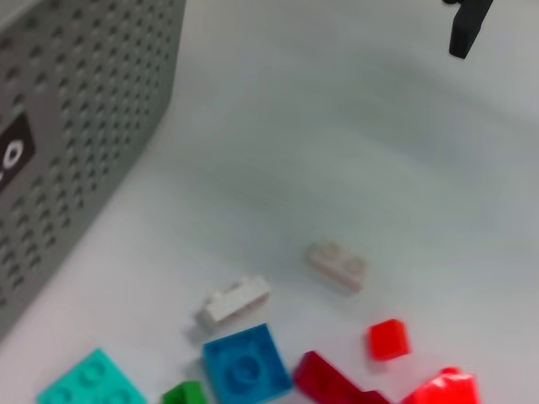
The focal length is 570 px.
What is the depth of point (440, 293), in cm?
31.0
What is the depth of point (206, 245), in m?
0.291
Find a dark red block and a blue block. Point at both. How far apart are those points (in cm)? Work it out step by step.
Dark red block: at (321, 381), depth ≈ 25.7 cm
Blue block: at (247, 374), depth ≈ 25.3 cm
Gap in the image plane ≈ 3.3 cm
Depth gap = 25.7 - 25.3 = 0.4 cm
Total distance = √(gap in the image plane² + depth gap²) = √(3.3² + 0.4²) = 3.3 cm
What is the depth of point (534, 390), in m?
0.292
